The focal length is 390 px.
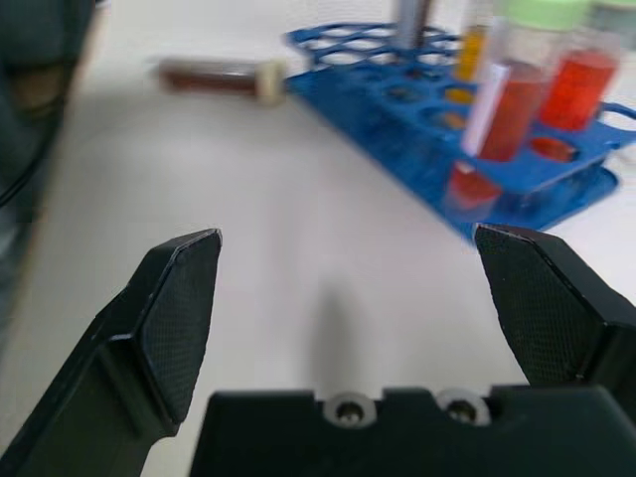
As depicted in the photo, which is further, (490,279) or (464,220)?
(464,220)

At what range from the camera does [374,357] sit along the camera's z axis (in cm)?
16.4

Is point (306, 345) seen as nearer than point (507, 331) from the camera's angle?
No

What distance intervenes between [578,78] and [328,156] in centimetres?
15.0

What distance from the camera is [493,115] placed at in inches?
7.39

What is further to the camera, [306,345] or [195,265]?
[306,345]

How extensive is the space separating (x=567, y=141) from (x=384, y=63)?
0.149 metres

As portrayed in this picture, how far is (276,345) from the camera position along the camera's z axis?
0.544 feet

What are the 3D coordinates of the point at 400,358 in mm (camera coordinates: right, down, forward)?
(36, 50, 163)

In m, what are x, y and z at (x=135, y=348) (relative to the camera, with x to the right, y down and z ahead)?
(-0.027, 0.017, 0.059)

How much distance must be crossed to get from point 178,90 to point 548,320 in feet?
1.091

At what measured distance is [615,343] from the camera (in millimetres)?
61

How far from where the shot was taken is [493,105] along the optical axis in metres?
0.185

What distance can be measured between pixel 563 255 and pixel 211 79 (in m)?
0.305

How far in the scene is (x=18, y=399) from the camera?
0.483 feet

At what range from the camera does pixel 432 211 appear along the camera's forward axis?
0.235 meters

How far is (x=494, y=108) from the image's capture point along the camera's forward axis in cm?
18.5

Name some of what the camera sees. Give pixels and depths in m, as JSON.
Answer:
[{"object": "dark red tube", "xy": [214, 74], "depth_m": 0.315}]
